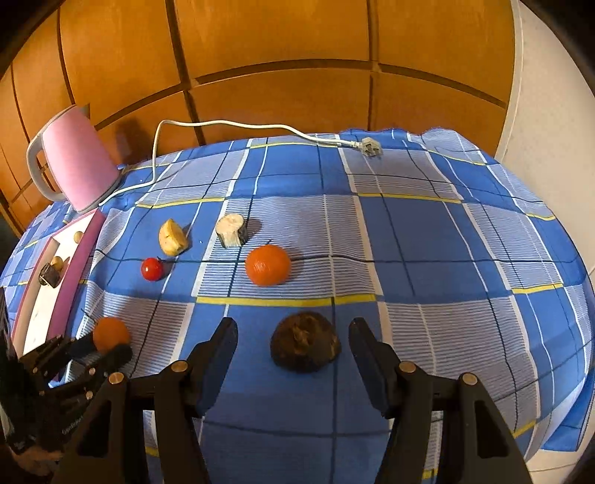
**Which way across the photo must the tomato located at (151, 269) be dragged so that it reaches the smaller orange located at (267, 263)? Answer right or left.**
right

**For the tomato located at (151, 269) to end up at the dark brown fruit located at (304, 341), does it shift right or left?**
right

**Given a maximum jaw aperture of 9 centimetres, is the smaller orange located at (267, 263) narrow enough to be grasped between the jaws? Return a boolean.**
true

